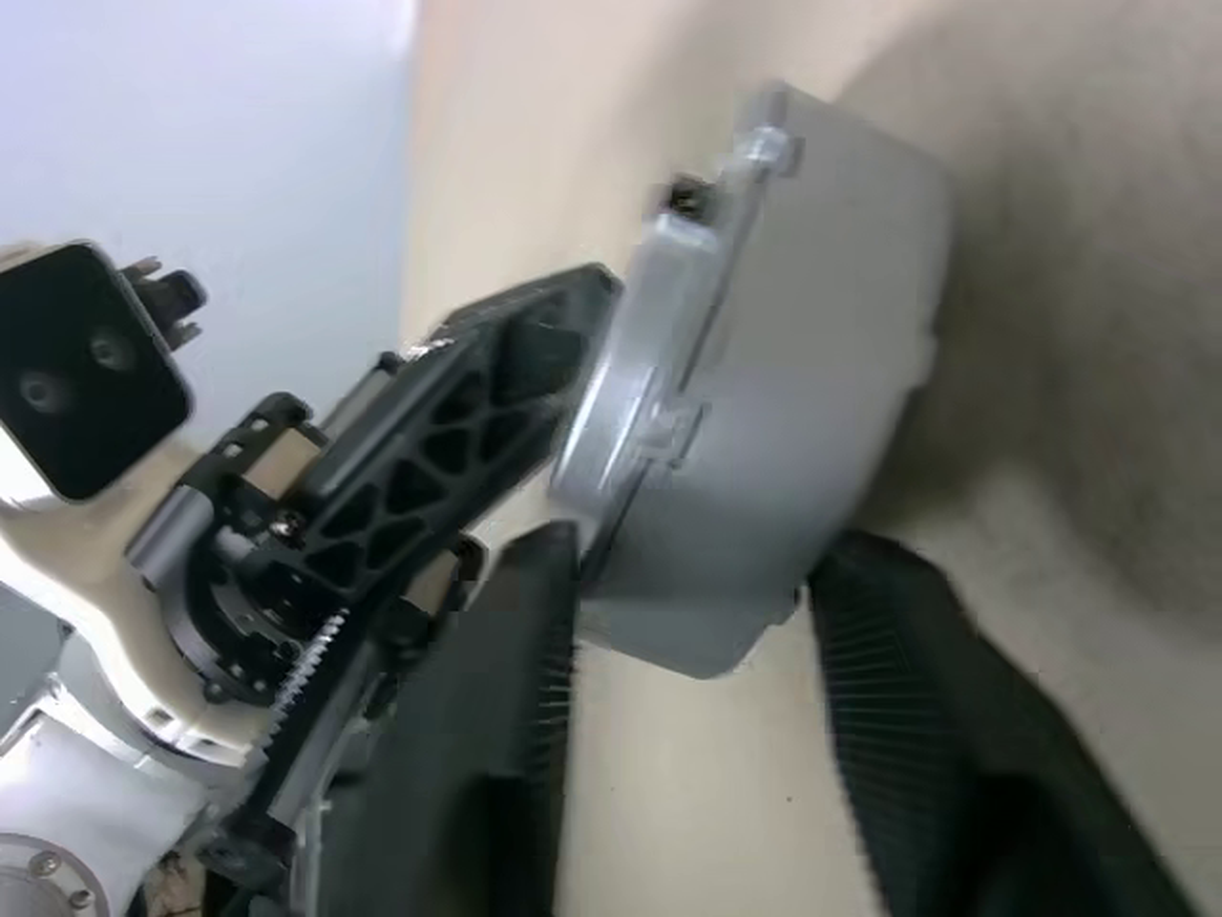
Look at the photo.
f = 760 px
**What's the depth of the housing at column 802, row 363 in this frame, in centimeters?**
7.7 cm

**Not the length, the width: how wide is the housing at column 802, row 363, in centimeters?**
3.2 cm

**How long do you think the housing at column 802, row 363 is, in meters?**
0.069 m

